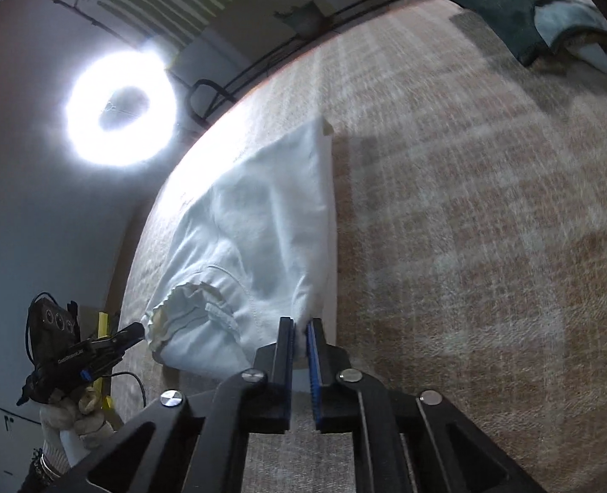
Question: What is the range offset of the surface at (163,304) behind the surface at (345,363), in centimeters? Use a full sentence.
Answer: With the surface at (345,363) set to zero depth, the surface at (163,304) sits at 13.1 centimetres.

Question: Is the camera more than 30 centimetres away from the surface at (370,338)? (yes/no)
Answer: No.

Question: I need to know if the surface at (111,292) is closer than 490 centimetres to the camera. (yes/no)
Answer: Yes.

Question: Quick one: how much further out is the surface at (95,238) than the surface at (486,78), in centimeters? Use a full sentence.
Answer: The depth offset of the surface at (95,238) relative to the surface at (486,78) is 193.7 centimetres.

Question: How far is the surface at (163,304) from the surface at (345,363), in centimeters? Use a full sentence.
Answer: Going straight from the surface at (163,304) to the surface at (345,363) covers 19.6 centimetres.

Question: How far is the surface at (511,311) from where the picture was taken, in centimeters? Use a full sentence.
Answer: Measured from the camera, the surface at (511,311) is 8.4 centimetres away.

